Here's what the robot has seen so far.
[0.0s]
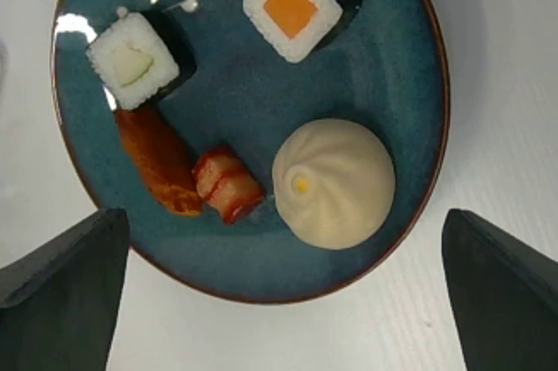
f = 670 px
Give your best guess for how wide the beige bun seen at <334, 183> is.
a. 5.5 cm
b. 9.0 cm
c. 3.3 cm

a. 5.5 cm

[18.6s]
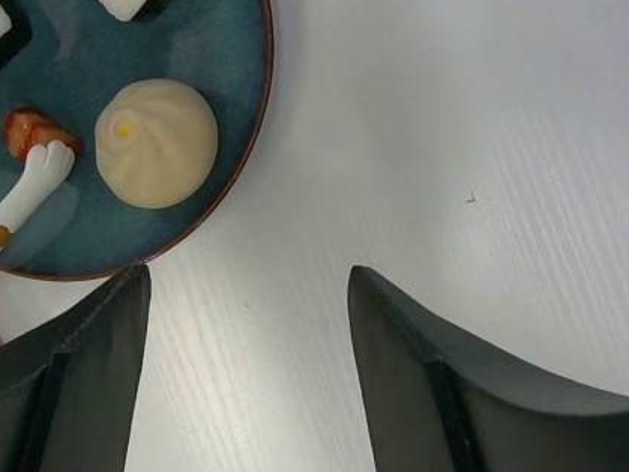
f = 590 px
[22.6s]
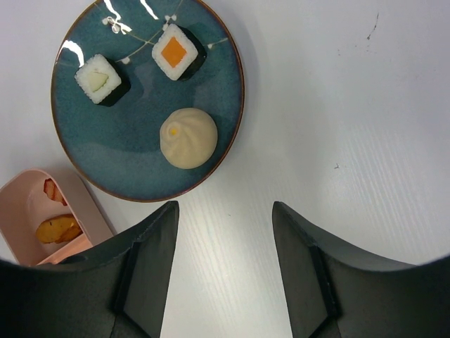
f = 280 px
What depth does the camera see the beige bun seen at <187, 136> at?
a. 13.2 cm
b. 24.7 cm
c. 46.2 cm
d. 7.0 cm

b. 24.7 cm

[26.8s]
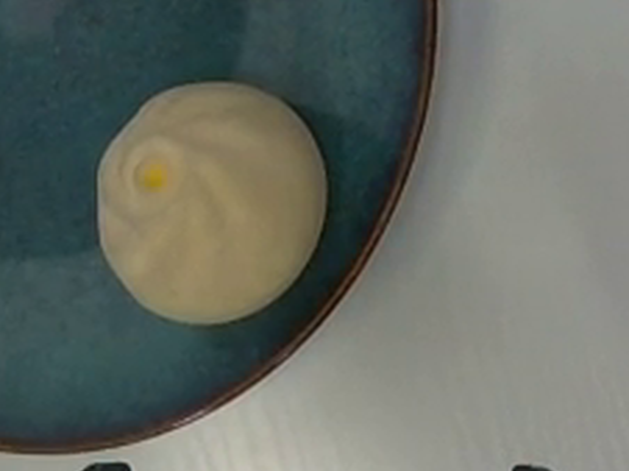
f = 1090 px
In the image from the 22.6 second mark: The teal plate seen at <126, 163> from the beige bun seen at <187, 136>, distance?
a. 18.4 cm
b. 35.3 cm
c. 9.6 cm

c. 9.6 cm

